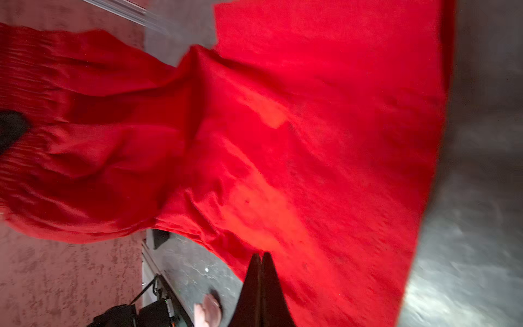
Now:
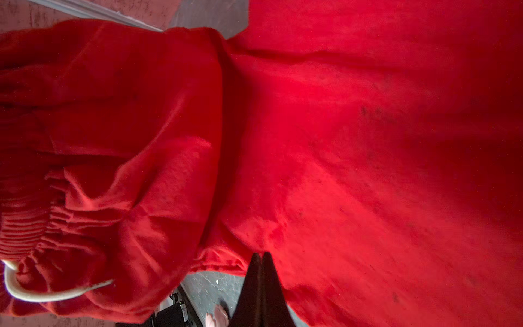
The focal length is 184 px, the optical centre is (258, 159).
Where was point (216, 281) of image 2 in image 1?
[206, 269]
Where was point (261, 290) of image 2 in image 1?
on the gripper
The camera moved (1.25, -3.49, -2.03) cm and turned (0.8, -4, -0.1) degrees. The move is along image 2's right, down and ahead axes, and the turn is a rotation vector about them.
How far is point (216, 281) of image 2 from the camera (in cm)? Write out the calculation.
In image 1: (206, 269)
Lens distortion: small, but non-square pixels can throw off triangulation
Depth ≈ 35.0 cm
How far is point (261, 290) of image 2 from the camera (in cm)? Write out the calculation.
In image 1: it moves with the camera, so can't triangulate
Depth ≈ 6.8 cm
